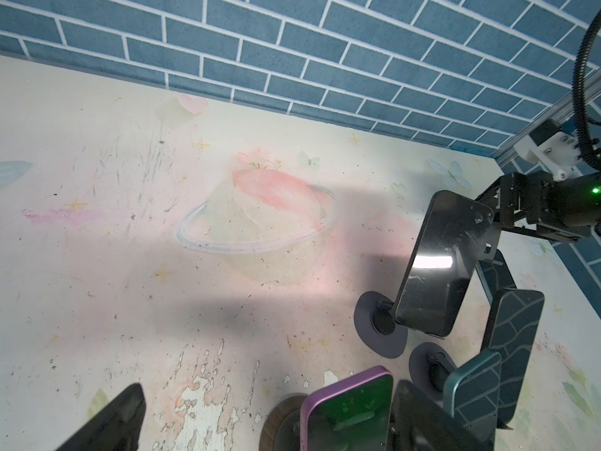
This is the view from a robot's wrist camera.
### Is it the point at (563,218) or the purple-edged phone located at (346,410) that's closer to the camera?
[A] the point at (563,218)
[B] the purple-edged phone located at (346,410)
B

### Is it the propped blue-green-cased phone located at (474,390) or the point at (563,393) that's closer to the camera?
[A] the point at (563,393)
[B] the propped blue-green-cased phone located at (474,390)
B

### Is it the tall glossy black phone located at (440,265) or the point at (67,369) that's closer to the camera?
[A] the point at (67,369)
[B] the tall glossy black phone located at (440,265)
A

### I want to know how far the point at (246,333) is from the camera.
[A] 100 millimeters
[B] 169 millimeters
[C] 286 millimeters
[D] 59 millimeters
C

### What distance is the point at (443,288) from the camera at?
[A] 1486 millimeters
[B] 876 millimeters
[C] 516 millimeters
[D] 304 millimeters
D

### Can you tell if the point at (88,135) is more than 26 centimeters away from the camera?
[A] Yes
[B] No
A

